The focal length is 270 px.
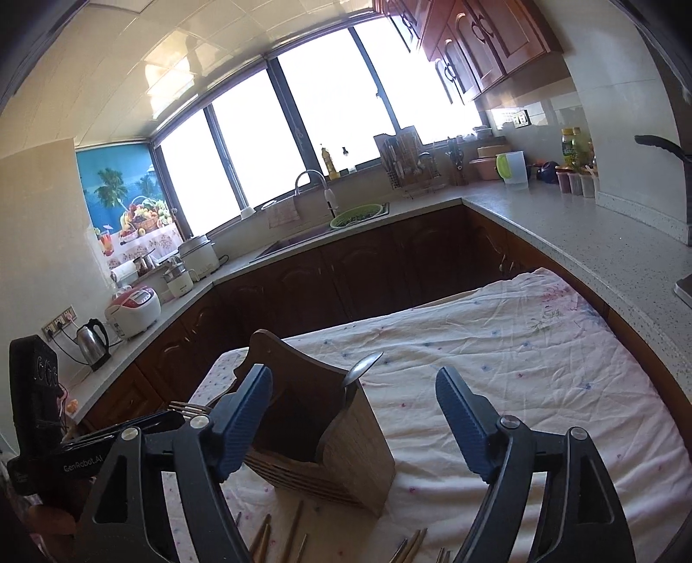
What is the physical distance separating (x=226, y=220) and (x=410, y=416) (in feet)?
7.26

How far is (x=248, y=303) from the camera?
1.47 m

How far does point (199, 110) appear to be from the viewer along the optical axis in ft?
5.12

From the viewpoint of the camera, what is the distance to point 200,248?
1.66 m

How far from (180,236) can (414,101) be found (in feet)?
7.28

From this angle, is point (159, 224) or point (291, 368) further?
point (159, 224)

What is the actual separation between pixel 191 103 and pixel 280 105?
0.87 m

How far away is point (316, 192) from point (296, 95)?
82.7 cm

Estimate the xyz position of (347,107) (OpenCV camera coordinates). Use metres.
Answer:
(-0.030, -1.337, 1.537)

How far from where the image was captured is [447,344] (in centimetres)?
37.7

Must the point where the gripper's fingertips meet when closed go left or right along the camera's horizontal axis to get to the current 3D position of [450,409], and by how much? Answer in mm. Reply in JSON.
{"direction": "right", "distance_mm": 39}

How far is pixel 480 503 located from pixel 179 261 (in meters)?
1.94

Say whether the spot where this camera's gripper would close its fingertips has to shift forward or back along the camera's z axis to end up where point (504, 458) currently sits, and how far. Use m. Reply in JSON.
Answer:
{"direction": "back", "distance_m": 0.071}

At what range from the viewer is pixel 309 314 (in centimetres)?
144.4

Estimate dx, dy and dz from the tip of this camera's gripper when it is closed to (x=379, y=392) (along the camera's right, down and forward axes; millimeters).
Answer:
(36, 93, 219)

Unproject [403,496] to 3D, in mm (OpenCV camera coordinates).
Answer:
(50, 193, 202)

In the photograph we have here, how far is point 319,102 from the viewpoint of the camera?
153.8 centimetres

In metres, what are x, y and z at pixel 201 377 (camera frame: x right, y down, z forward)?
(-0.776, 0.414, 1.180)

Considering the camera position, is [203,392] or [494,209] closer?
[203,392]

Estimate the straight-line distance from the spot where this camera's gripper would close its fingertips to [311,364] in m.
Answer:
0.07

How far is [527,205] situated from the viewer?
66.1cm

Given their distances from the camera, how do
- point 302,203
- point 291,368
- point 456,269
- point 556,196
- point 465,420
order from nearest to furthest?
point 465,420
point 291,368
point 556,196
point 456,269
point 302,203

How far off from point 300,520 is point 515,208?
0.88m

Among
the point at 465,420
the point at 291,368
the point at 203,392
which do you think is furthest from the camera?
the point at 203,392

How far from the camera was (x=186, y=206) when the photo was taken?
2.00 meters

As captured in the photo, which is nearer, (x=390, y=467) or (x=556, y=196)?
(x=390, y=467)

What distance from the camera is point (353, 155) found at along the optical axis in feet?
5.51
